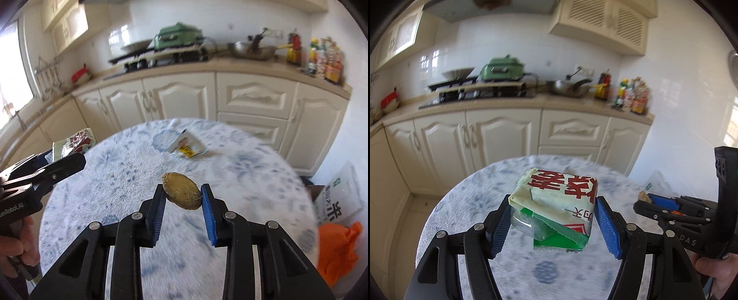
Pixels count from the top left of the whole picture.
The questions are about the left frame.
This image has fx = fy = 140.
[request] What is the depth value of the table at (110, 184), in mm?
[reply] 251 mm.
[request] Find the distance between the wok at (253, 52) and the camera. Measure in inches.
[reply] 22.2 in.
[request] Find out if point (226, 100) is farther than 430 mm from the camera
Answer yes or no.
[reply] Yes.
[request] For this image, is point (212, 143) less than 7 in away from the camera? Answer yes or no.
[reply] No.
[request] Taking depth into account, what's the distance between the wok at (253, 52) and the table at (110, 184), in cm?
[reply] 82.6 cm.
